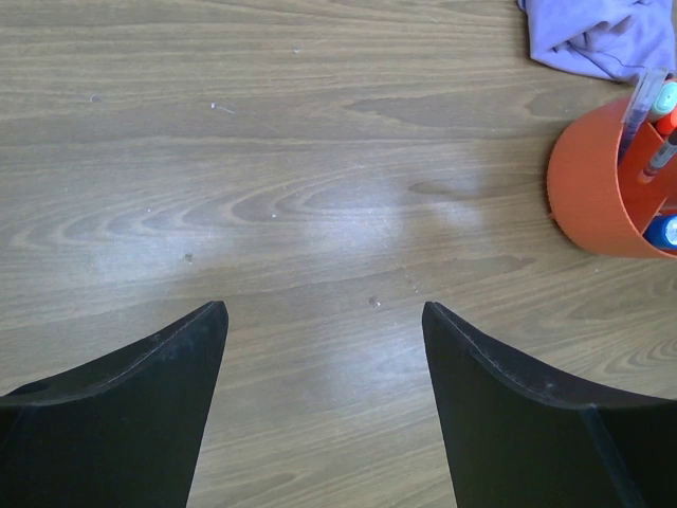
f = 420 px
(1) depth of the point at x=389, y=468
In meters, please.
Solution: about 0.354 meters
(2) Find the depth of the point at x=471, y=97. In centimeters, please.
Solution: about 38.6 centimeters
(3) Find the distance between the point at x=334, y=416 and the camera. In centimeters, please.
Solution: about 33.9 centimeters
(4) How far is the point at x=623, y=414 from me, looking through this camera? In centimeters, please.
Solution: about 4.5 centimeters
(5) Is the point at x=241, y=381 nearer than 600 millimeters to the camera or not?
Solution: yes
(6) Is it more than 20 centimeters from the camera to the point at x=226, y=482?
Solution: yes
